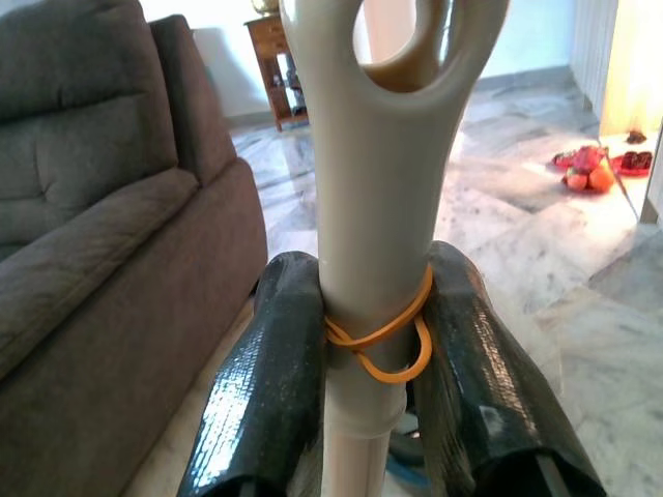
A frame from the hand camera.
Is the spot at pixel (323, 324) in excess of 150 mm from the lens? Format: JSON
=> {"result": false}
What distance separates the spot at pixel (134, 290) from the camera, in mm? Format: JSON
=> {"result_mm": 853}
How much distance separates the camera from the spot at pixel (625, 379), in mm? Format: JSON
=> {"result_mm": 904}
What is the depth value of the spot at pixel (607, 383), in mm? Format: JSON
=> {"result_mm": 904}
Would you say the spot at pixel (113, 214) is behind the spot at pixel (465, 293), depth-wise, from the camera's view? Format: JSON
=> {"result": true}
